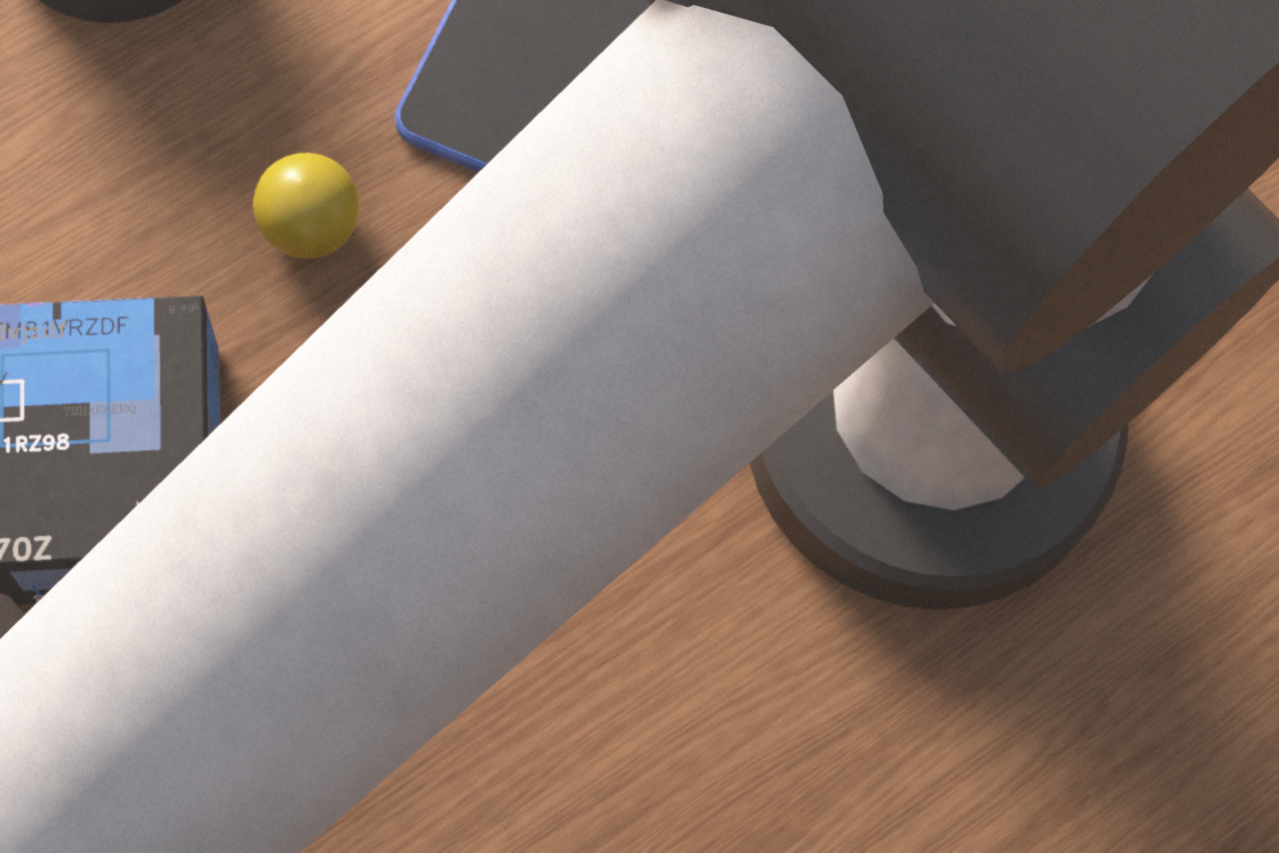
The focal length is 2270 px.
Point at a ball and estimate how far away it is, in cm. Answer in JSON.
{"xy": [306, 205], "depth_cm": 84.1}
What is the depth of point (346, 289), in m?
0.872
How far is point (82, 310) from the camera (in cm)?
80.5
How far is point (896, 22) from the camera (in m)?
0.393
